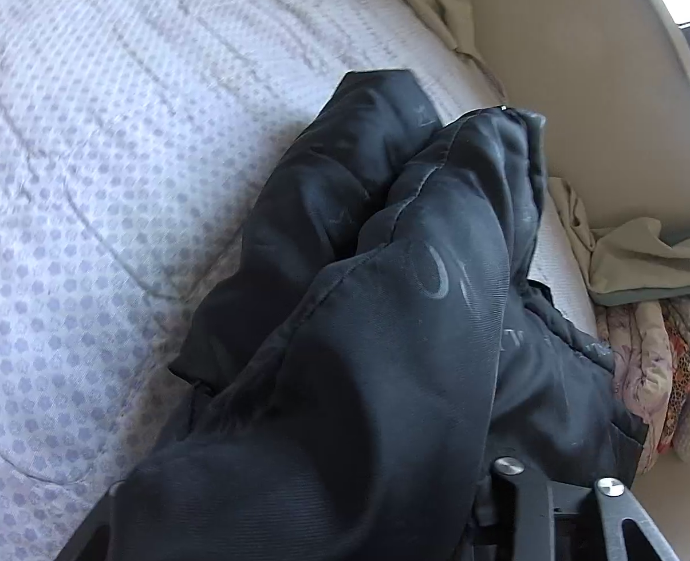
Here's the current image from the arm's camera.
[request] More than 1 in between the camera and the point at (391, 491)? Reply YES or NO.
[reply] YES
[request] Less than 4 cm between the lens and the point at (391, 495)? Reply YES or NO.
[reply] NO
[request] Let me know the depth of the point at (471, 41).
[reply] It's 56.3 cm away.
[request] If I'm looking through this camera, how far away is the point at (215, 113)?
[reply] I'd estimate 15.2 cm.
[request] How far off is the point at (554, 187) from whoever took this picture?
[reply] That's 74.3 cm.
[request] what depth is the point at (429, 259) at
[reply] Depth: 8.9 cm.
